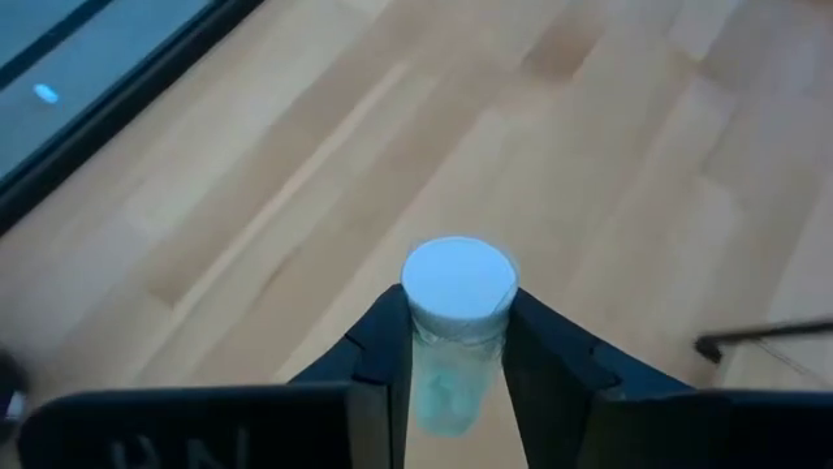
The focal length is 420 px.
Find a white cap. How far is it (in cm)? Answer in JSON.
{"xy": [458, 271], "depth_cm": 9.8}
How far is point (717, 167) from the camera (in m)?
0.375
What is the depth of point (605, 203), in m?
0.359
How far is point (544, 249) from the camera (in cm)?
34.3
